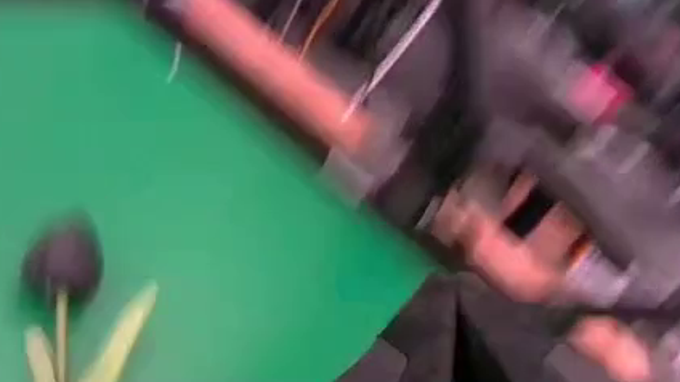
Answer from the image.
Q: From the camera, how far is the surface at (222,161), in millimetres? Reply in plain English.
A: The estimated depth of the surface at (222,161) from the camera is 429 millimetres.
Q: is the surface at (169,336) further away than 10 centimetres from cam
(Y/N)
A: Y.
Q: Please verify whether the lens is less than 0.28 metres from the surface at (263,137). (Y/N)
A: N.
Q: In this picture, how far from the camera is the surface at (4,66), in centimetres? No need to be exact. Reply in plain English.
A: Seen from the camera, the surface at (4,66) lies at a depth of 38 centimetres.
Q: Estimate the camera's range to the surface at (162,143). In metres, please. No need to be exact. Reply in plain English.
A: Looking through the camera, the surface at (162,143) is about 0.41 metres away.
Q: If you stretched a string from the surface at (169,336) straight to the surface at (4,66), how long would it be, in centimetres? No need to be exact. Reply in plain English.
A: Between the surface at (169,336) and the surface at (4,66), the distance is 23 centimetres.
